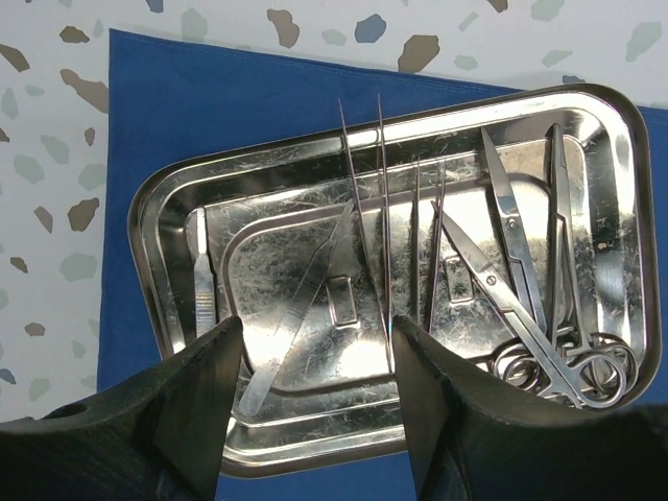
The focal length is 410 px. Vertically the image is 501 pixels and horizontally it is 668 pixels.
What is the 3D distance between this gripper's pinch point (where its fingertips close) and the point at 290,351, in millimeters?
71

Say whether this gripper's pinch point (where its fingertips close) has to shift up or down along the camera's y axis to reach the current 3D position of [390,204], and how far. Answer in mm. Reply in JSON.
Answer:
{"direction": "up", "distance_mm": 49}

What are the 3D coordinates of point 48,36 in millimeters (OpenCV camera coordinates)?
(-140, -104, 192)

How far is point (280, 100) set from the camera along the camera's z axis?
193mm

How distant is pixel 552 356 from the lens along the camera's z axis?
0.667 ft

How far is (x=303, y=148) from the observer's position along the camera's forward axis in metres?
0.19

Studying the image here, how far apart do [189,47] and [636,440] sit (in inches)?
8.26

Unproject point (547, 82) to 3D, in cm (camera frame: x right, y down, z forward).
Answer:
(10.1, -8.4, 19.8)

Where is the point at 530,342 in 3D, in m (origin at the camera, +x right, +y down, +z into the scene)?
(0.096, 0.045, 0.204)

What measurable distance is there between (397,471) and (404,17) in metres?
0.23

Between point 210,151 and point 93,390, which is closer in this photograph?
point 210,151

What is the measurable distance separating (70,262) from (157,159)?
0.239ft

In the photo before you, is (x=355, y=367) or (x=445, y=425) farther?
(x=355, y=367)

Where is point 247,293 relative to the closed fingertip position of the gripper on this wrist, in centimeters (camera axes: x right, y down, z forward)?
(-3.9, -0.4, 5.9)

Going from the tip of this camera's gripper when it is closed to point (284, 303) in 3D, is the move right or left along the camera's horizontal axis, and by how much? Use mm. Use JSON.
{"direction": "left", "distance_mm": 21}

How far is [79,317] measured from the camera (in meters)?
0.21

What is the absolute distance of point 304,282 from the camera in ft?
0.68

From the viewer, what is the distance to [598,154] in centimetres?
19.3

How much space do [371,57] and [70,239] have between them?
0.580 feet

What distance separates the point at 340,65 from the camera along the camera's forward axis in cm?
18.9

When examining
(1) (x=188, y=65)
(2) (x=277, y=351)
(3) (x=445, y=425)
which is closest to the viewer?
(3) (x=445, y=425)

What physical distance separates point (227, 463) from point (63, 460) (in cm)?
19.2

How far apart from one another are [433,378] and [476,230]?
0.419 ft

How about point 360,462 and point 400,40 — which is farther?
point 360,462

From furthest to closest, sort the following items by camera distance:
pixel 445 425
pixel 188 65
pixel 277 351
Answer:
pixel 277 351
pixel 188 65
pixel 445 425

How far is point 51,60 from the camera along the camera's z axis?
0.636 ft

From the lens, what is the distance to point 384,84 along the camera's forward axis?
0.19 metres
